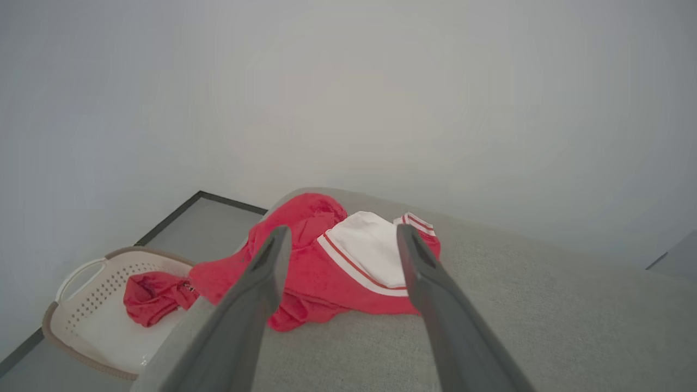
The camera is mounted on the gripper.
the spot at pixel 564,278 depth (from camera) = 36.0 cm
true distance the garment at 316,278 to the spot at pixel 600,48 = 56.4 cm
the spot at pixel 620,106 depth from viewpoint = 45.2 cm
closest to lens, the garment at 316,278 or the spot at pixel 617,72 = the garment at 316,278
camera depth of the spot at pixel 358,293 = 28.2 cm
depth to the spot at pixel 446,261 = 36.4 cm
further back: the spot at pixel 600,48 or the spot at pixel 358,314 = the spot at pixel 600,48
